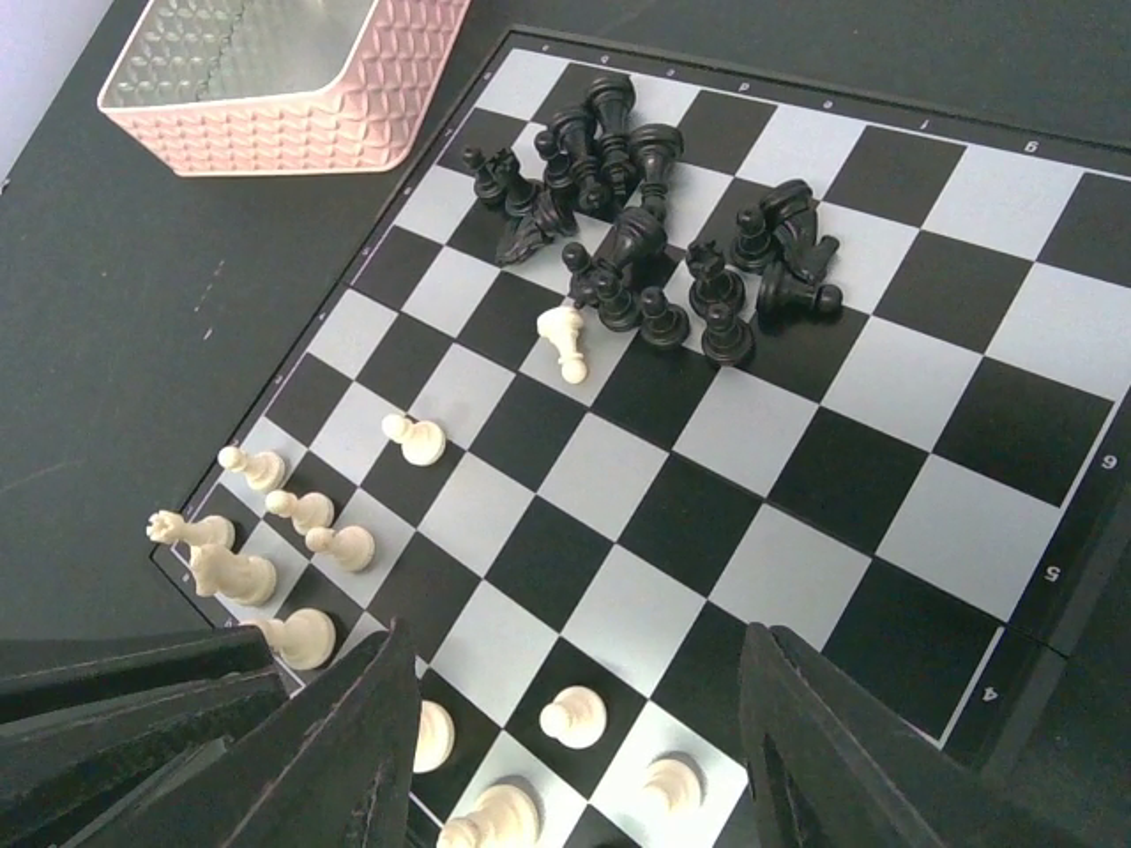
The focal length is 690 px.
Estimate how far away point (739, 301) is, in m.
0.213
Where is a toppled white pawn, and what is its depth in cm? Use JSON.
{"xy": [559, 325], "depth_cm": 22.6}
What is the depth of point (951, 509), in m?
0.177
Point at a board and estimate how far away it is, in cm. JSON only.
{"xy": [896, 486], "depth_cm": 18.4}
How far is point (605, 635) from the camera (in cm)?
19.8
